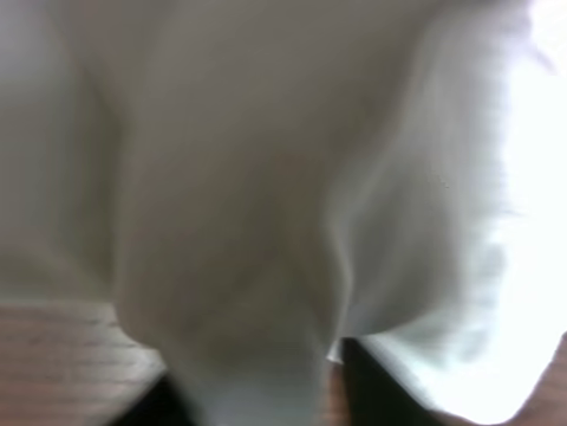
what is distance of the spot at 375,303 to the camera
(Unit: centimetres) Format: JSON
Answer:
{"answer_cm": 11.6}
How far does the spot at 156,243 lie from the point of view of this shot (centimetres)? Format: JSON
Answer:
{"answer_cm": 9.0}
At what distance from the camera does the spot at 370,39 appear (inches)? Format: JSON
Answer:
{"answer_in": 3.5}
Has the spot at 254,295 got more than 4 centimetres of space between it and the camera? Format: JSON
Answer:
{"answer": true}
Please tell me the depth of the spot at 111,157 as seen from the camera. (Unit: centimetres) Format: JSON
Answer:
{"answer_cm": 8.4}
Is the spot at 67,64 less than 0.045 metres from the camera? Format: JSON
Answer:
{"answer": false}
